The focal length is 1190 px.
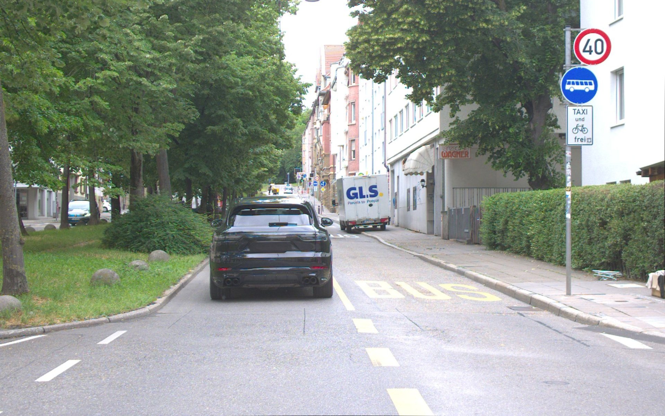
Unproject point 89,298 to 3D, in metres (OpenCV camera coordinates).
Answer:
(-3.57, 1.39, 17.60)

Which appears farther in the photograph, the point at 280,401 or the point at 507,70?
the point at 507,70

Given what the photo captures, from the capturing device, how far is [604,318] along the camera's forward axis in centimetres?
1603

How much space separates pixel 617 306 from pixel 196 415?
10.4 m

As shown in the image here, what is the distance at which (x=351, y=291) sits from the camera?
21365 mm

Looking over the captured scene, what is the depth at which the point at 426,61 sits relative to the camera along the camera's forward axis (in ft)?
125

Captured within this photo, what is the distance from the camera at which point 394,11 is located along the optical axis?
3805 centimetres

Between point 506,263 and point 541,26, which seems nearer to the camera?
point 506,263

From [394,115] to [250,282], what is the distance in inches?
2284

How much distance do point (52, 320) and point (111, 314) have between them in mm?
802

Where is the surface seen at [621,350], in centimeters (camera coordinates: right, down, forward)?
(327, 163, 1331)

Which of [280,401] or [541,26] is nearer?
[280,401]

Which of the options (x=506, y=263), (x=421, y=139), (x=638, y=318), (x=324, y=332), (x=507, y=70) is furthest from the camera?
(x=421, y=139)

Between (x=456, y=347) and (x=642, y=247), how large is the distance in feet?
31.4

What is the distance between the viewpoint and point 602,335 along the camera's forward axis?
14.9m

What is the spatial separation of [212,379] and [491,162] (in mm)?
39528

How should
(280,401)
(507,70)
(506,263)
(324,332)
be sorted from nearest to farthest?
(280,401) → (324,332) → (506,263) → (507,70)

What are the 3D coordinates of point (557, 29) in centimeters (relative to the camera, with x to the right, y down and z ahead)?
(729, -557, 3817)

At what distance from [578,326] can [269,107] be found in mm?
32720

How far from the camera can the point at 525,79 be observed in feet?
129

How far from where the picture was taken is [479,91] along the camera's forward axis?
130 feet

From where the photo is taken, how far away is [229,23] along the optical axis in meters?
29.0

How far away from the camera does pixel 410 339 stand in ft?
45.9
